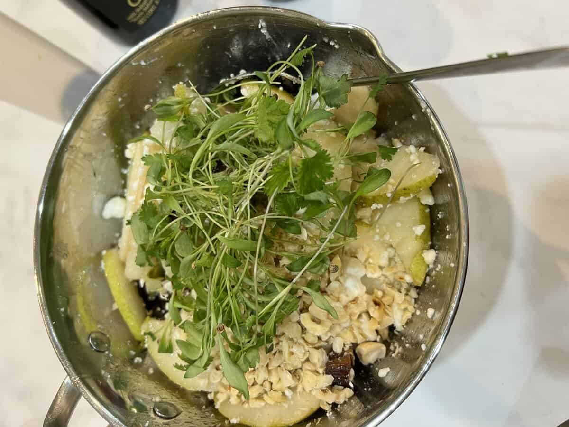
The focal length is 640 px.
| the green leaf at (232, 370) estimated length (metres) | 0.03 |
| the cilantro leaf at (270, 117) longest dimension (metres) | 0.02 |
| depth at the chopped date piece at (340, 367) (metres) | 0.28 |
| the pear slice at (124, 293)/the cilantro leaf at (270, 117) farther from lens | pear slice |
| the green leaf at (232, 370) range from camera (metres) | 0.25 |
